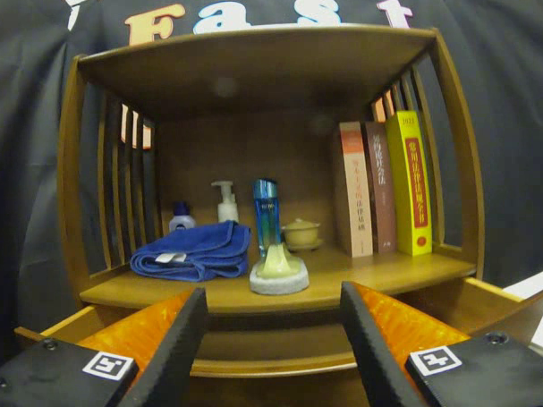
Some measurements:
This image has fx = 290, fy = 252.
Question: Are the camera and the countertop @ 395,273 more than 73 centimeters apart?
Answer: No.

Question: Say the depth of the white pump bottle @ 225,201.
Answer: 65.9 centimeters.

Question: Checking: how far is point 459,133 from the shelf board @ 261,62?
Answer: 32.6 centimeters.

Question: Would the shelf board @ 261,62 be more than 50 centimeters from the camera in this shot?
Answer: No.

